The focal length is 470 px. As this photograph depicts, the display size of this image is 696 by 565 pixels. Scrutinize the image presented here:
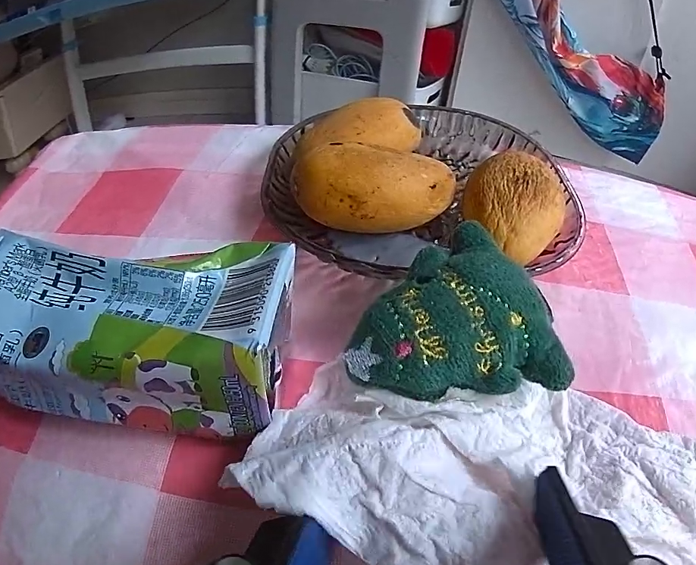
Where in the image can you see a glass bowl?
(543, 248)

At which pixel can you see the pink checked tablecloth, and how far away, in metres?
(58,460), 0.123 metres

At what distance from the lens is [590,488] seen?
114 mm

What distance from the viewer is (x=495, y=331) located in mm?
124

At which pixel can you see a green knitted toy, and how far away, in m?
[460, 323], 0.125 m

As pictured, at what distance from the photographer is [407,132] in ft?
0.722

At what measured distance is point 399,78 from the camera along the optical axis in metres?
0.906

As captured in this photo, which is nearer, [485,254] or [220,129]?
[485,254]

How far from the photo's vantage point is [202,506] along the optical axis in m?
0.117

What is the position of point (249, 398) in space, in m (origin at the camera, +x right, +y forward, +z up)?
(-0.025, 0.112, -0.028)

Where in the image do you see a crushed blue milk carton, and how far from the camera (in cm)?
(126, 331), 11.2 cm

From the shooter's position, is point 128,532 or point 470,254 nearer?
point 128,532

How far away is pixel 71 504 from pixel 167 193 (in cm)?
15.6

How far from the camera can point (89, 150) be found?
0.265 m

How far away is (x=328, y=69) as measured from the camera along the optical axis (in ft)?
3.234

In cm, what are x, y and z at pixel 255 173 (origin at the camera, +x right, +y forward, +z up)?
(-4.9, 23.6, 5.7)

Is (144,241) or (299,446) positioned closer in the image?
(299,446)

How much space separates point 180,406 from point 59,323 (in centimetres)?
4.5

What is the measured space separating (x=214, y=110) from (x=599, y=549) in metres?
1.447

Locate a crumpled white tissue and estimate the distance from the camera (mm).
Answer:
(483,482), 100 mm

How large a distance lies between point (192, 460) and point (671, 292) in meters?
0.214

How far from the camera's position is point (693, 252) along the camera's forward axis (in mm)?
210
